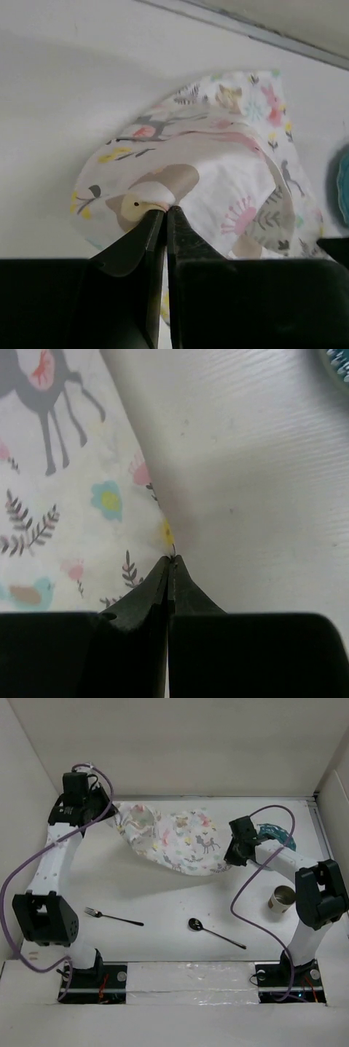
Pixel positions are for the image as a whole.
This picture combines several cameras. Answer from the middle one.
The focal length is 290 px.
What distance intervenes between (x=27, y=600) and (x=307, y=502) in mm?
253

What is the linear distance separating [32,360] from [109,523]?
11.1 centimetres

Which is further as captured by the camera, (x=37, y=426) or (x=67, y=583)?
(x=67, y=583)

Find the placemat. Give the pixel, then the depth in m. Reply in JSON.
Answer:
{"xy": [35, 495], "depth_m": 0.224}

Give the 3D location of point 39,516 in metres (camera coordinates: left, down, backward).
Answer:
(0.108, -0.006, -0.231)

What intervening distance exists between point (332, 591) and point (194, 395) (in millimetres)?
144

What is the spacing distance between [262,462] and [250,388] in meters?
0.039

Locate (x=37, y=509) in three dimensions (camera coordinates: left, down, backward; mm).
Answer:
(108, -11, -228)

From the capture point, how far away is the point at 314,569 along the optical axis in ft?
0.568

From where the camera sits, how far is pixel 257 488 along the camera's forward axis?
0.544 feet

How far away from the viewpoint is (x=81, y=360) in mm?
161

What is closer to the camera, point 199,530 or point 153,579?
point 153,579

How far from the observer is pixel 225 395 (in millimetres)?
153

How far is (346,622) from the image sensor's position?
180 millimetres

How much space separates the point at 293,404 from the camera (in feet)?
0.479

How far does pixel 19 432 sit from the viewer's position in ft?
0.670

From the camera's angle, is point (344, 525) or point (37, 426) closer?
point (344, 525)

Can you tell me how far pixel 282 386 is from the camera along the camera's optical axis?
0.474 ft
